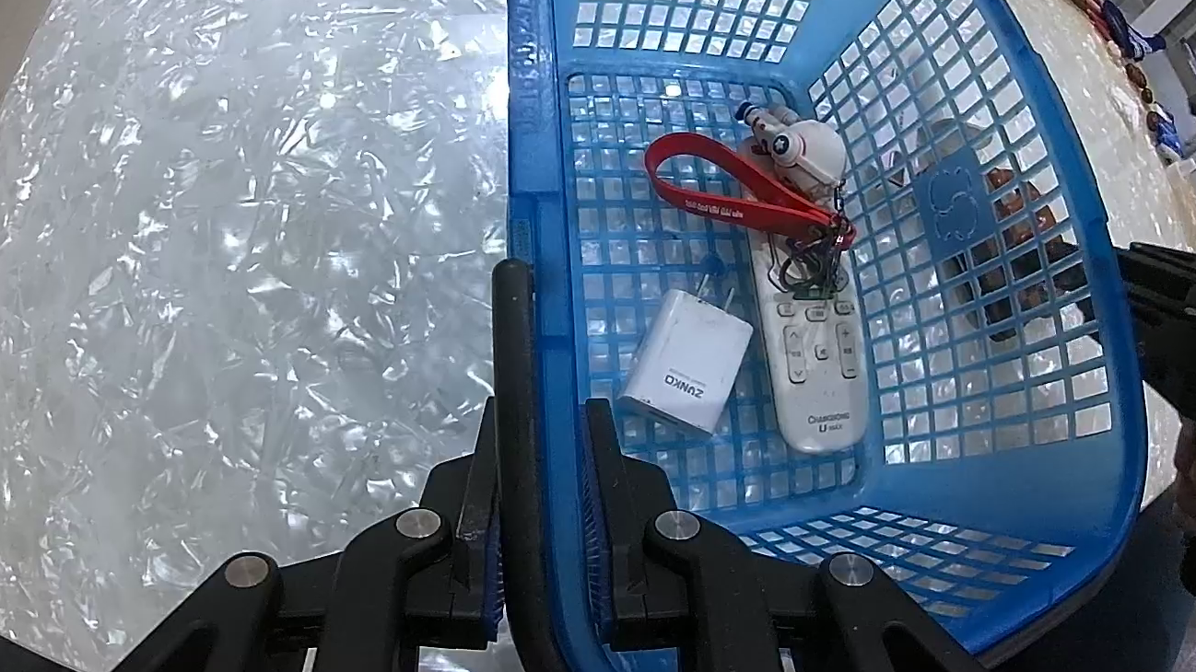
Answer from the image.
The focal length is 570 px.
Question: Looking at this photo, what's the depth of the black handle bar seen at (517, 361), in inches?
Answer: about 4 in

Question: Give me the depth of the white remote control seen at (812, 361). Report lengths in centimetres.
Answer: about 21 cm

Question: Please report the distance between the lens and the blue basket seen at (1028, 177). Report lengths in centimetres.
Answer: about 15 cm

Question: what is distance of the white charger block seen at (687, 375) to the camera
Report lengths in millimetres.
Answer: about 200 mm

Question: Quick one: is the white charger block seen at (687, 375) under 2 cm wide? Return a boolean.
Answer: false

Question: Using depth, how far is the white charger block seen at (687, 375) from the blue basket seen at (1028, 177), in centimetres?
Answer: about 15 cm

